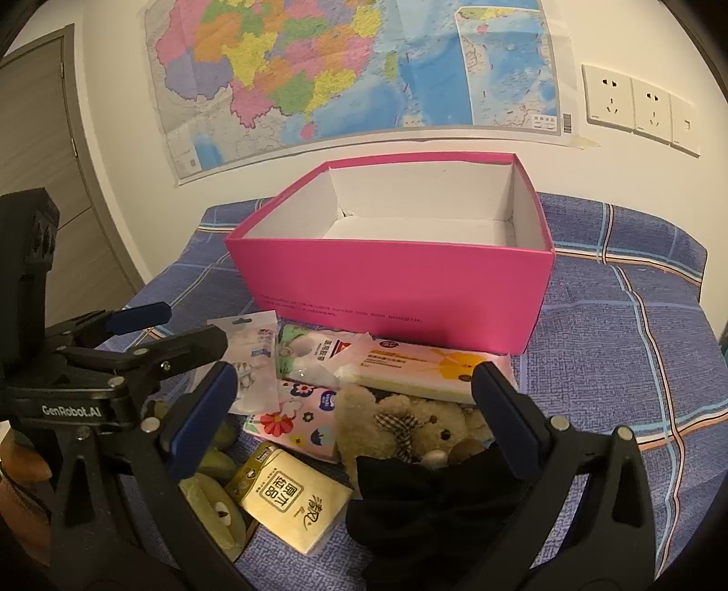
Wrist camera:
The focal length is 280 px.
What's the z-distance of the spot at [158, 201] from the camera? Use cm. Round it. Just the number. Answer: 79
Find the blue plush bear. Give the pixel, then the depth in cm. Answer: no blue plush bear in this image
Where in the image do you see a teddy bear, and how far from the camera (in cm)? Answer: [409, 428], 15 centimeters
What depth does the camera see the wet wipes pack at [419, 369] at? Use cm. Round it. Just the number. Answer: 18
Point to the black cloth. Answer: [432, 504]
